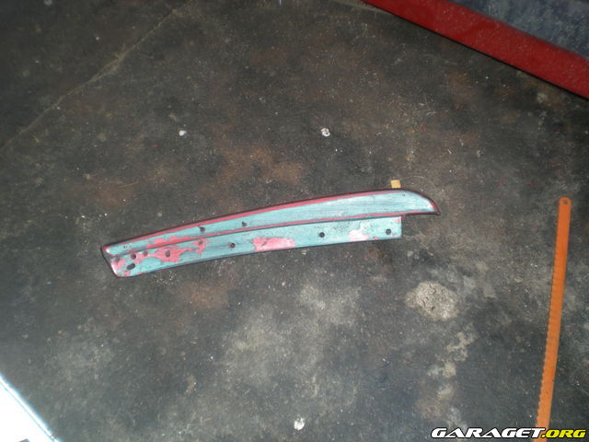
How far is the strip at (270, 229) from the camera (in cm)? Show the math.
Edges: (103, 254), (435, 207)
Physical size ≈ 35.5 cm
Size in the image = √((435 - 103)² + (254 - 207)²) = 335 px
Focal length ≈ 650 px
Depth = focal length × physical size / size in the image = 650 × 35.5 / 335 = 68.9 cm
